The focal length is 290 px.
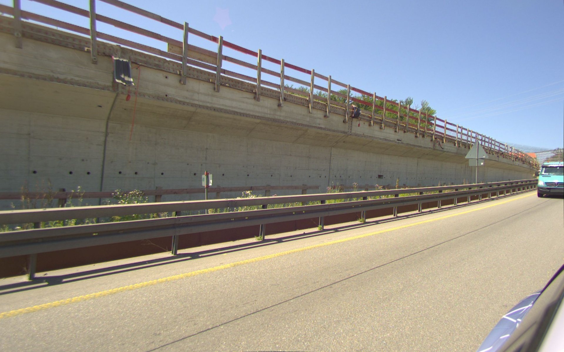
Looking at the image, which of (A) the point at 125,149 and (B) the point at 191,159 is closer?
(A) the point at 125,149

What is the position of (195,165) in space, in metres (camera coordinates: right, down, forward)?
(-2.87, -0.26, 10.09)

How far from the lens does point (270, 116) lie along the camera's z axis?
10769 millimetres

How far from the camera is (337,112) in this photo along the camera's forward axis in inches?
521

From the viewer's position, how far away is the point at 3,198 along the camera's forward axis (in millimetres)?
5896

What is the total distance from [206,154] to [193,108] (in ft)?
6.11

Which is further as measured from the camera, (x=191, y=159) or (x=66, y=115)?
(x=191, y=159)

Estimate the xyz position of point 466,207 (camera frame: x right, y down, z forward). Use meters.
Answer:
(8.33, 1.48, 12.90)

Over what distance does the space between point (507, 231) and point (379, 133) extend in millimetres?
8890

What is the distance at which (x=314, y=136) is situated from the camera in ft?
43.1

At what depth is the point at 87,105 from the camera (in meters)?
7.60

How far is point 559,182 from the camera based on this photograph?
18.0 meters

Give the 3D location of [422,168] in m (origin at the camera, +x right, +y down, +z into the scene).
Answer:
(10.75, -0.28, 21.71)

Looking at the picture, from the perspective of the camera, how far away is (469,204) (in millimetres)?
13897

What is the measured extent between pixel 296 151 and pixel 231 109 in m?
4.38

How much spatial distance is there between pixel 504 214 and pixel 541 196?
1139 centimetres

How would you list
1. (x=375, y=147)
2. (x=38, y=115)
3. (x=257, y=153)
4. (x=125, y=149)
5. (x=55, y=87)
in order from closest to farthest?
(x=55, y=87), (x=38, y=115), (x=125, y=149), (x=257, y=153), (x=375, y=147)

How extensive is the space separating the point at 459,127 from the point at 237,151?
2020cm

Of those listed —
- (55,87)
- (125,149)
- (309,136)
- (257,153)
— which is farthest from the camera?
(309,136)

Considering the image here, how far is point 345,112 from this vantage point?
1367cm

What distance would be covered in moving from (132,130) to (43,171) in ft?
7.90

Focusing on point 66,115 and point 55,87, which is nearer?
point 55,87

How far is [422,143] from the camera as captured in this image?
63.1 feet
